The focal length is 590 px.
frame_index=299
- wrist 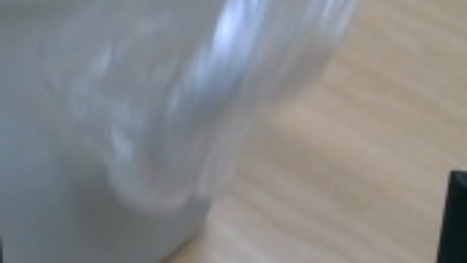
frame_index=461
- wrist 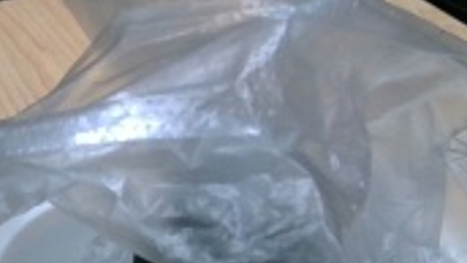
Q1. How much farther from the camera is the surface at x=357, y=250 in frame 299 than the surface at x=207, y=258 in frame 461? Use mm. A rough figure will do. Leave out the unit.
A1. 191

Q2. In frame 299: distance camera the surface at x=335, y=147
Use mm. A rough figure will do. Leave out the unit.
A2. 317

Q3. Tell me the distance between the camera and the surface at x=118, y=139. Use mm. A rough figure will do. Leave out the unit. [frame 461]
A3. 86

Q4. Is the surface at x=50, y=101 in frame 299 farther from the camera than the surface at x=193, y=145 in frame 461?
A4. Yes

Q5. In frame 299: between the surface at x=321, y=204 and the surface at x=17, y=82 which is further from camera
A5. surface at x=321, y=204

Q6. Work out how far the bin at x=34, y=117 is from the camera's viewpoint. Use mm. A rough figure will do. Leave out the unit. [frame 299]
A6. 144

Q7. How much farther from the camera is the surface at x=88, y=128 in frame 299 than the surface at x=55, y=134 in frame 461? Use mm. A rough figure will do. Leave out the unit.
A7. 66

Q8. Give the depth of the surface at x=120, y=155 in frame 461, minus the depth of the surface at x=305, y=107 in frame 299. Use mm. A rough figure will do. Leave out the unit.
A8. -254

